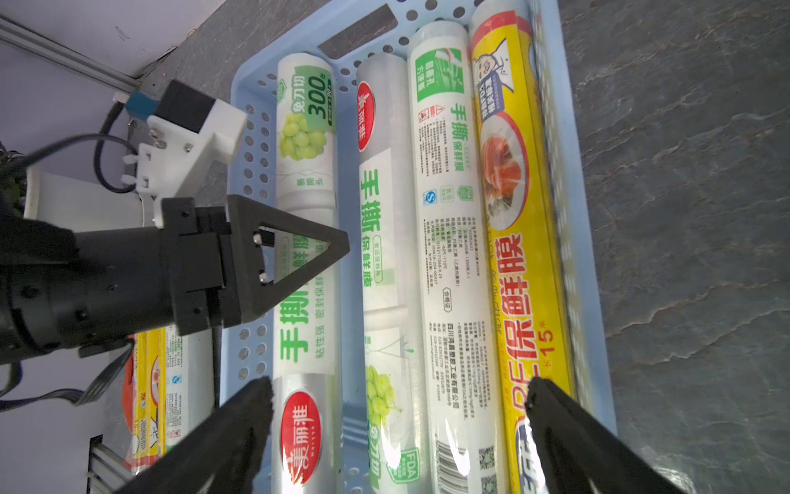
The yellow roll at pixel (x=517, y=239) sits 10.8 cm from the gripper's fingertips.
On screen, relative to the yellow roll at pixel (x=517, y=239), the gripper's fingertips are lower.
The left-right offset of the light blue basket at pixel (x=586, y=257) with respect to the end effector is 7.4 cm to the right.
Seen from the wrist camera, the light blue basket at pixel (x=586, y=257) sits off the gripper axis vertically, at 3.4 cm up.
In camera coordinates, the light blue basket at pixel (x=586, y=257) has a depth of 10.9 cm.
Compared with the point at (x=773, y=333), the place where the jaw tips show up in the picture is lower.
